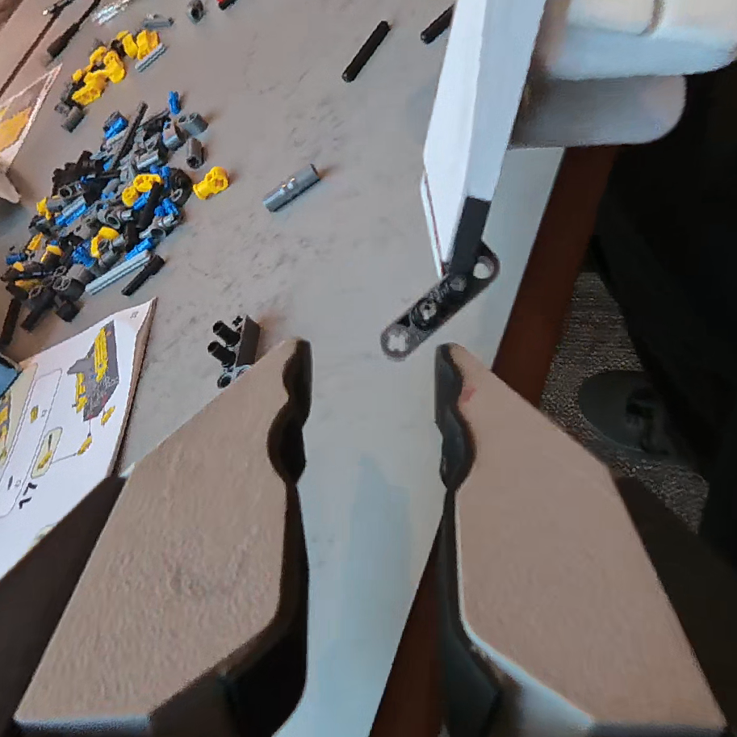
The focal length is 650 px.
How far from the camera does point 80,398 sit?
26.8 cm

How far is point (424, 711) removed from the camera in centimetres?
14.5

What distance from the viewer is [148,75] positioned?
428mm

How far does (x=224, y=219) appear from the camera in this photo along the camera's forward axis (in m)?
0.28

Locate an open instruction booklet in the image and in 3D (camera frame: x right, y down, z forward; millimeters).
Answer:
[3, 481], at (-149, 47, 265)

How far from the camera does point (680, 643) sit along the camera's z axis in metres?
0.07

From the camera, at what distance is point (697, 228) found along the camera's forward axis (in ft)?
0.98

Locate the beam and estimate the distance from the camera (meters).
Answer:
(441, 300), 0.137 meters

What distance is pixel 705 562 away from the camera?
0.08 m

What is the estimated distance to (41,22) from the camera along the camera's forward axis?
680 mm
